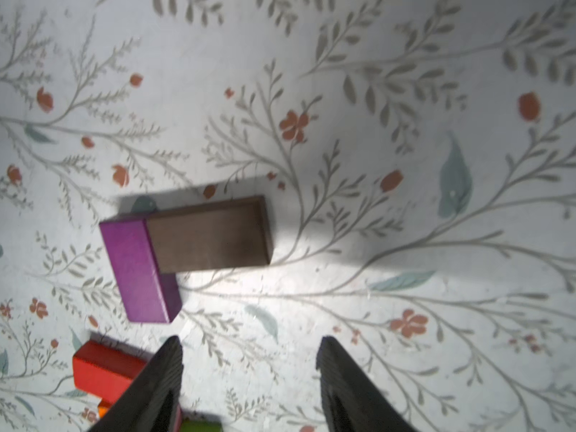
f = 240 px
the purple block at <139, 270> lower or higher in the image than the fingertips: higher
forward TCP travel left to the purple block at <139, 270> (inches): 1.6
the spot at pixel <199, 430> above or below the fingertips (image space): below
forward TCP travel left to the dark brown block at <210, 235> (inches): 1.4
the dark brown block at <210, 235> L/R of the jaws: left
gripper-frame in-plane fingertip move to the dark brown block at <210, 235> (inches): 0.9 to the left, 1.1 up
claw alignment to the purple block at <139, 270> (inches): 2.5 to the left, 0.2 up
